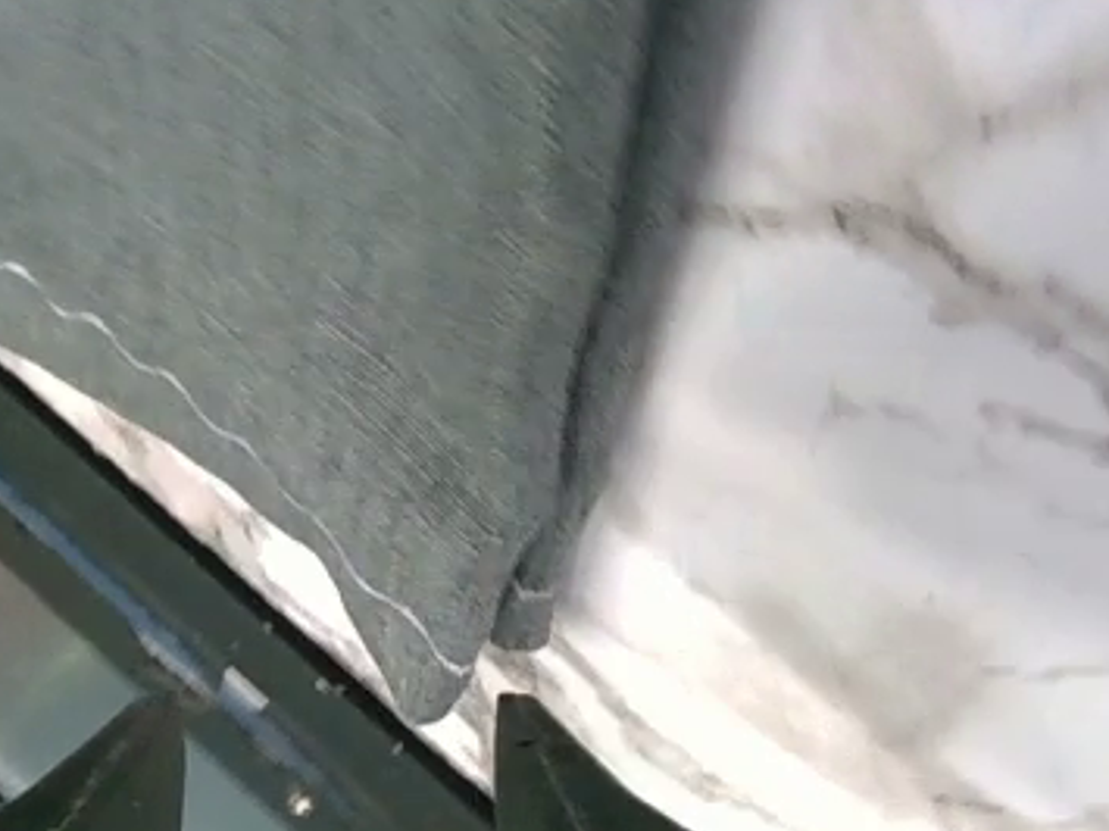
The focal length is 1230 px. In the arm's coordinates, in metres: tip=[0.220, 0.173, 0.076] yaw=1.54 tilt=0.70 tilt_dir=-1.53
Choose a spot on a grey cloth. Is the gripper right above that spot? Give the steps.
Grey cloth: pixel (229, 101)
Where the gripper would land: (576, 475)
Offset right in the picture ≈ -0.069 m
Offset up in the picture ≈ 0.029 m
Picture right, in the arm's axes = (cos(yaw), sin(yaw)) = (cos(1.54), sin(1.54)) = (0.031, 1.000)
Picture up, in the arm's axes = (-sin(yaw), cos(yaw)) = (-1.000, 0.031)
Move = offset right × picture right + offset up × picture up = -0.069 × (0.031, 1.000) + 0.029 × (-1.000, 0.031) = (-0.031, -0.068) m
Goal = tip + move = (0.220, 0.173) + (-0.031, -0.068) = (0.189, 0.105) m
Distance to move = √((-0.031)² + (-0.068)²) = 0.075 m
Lined up (within 0.02 m)? 0.075 ≥ 0.02, so no
